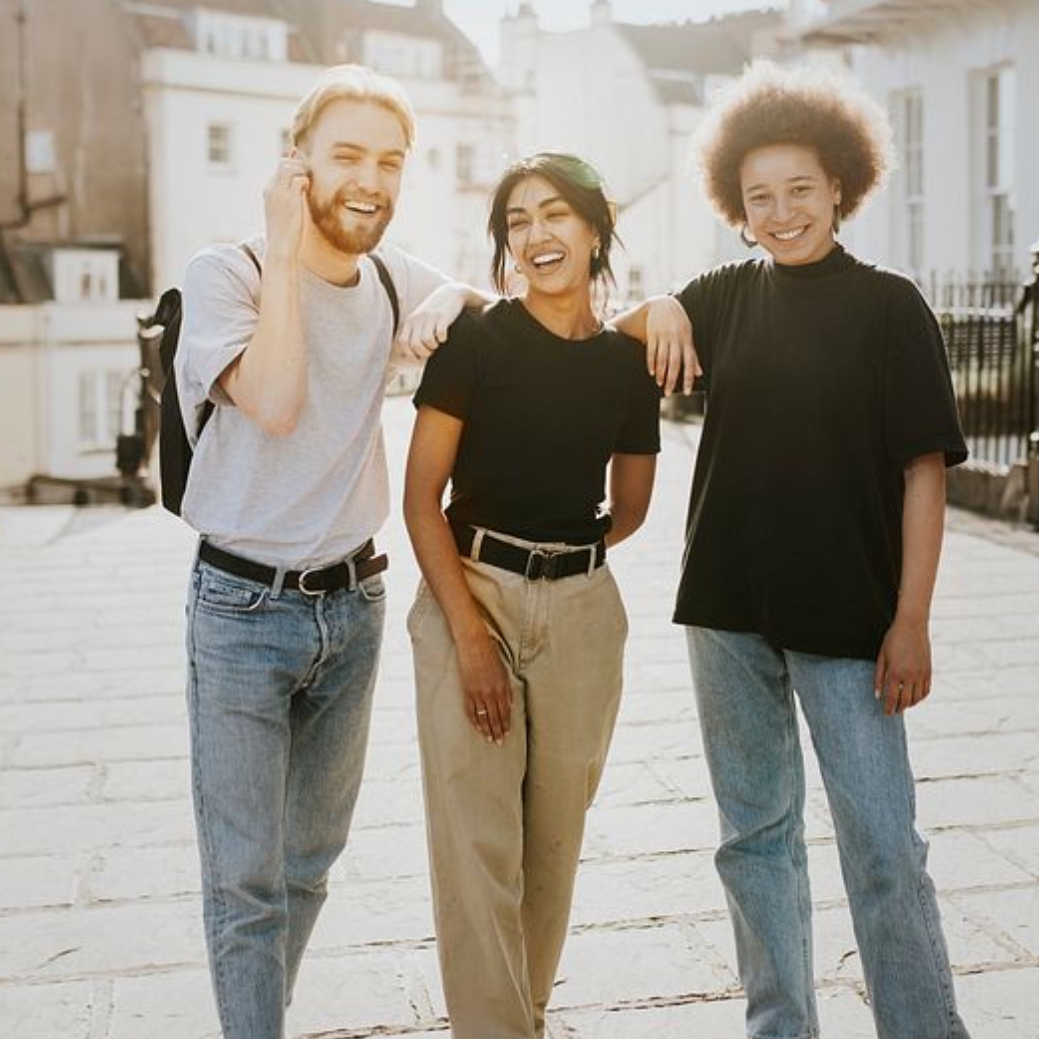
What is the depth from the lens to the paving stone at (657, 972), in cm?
400.0
